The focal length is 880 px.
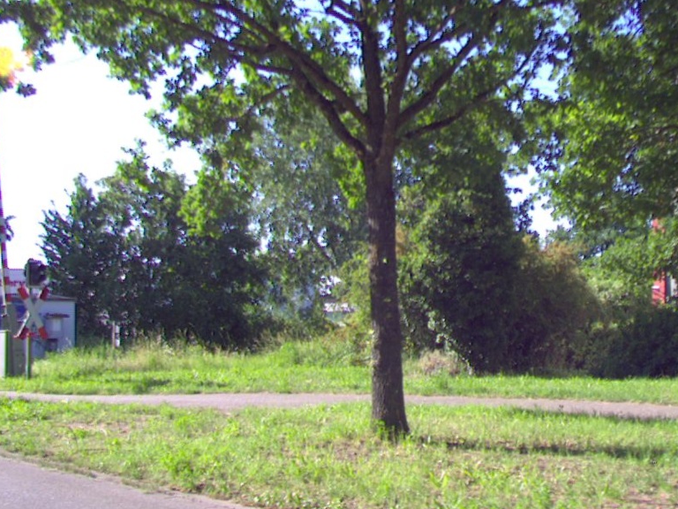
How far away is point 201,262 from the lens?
43.3 metres

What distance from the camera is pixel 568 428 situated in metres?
10.8

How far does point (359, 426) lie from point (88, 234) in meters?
34.3

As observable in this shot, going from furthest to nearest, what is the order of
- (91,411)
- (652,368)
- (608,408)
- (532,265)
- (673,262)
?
(532,265)
(652,368)
(673,262)
(91,411)
(608,408)

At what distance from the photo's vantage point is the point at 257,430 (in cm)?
1108

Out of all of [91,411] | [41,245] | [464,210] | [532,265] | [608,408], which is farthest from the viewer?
[41,245]

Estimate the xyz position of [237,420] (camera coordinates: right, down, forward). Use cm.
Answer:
(-140, 224, 1230)

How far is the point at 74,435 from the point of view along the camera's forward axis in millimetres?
11370

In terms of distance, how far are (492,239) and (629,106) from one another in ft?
26.6

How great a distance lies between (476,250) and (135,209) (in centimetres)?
2710

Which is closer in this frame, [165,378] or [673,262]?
[673,262]

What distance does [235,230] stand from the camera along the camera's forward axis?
44.8 m

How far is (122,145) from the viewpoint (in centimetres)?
1187

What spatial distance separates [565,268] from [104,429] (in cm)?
1804

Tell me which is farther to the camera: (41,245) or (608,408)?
(41,245)

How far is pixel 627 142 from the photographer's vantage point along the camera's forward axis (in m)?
13.6

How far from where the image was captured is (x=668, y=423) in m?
10.7

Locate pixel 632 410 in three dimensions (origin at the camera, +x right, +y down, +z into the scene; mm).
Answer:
(4529, 2326, 13185)

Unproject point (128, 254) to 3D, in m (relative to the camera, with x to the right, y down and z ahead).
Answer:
(-9.74, 0.04, 42.02)

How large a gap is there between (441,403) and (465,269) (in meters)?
8.07

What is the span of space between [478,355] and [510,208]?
3.69 m

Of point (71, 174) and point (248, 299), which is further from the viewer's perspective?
point (248, 299)

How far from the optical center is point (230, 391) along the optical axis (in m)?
17.9
